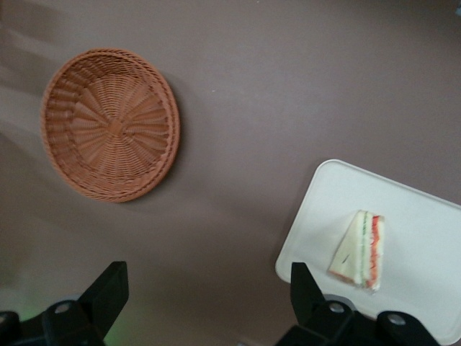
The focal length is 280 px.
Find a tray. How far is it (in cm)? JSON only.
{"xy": [417, 217], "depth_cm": 52.7}
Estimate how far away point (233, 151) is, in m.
0.562
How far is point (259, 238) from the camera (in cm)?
57.7
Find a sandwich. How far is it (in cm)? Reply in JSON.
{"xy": [358, 248], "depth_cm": 48.9}
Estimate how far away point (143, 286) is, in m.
0.628
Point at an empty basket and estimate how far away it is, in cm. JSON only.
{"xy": [108, 122], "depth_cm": 57.6}
